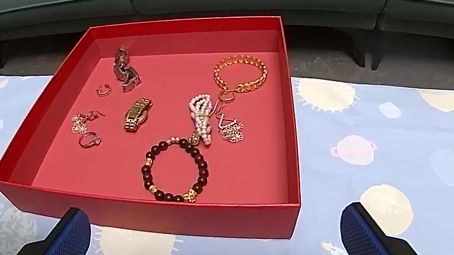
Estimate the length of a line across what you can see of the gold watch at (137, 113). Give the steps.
True span ≈ 4.0 cm
Edges: (126, 132), (146, 98)
Span in pixels = √((146 - 126)² + (132 - 98)²) = 39 px
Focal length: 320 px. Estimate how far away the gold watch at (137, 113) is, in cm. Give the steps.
Distance = focal length × true span / span in pixels = 320 × 4.0 / 39 = 32.8 cm
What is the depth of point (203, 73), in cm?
35.9
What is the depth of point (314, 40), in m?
1.063
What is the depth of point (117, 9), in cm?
85.9
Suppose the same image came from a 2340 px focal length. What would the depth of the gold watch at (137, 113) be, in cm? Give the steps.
Distance = focal length × true span / span in pixels = 2340 × 4.0 / 39 = 240.0 cm
